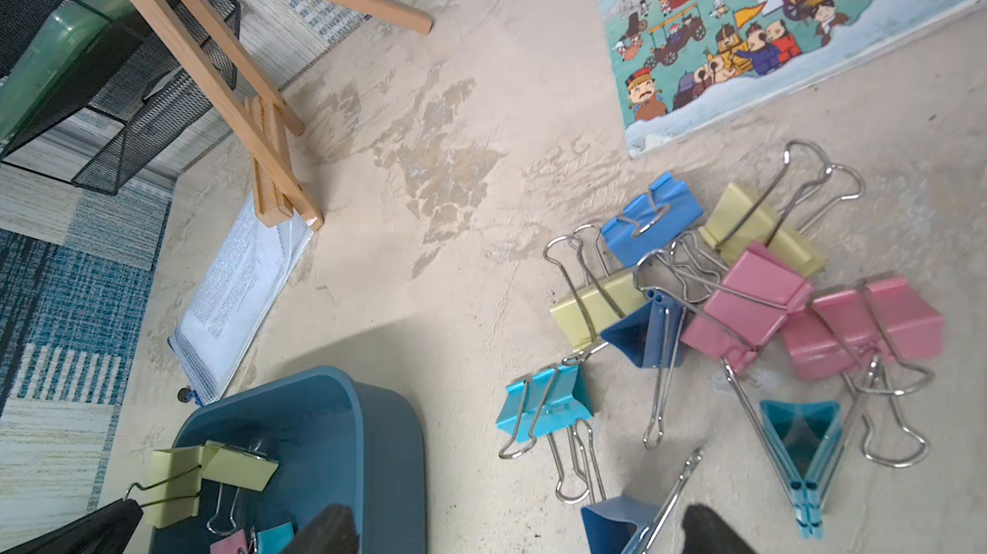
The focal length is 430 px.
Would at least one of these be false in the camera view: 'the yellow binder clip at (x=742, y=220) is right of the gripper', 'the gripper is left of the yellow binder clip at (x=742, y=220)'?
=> No
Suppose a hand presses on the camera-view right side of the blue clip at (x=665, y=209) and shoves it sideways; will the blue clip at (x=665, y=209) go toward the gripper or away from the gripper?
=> Toward the gripper
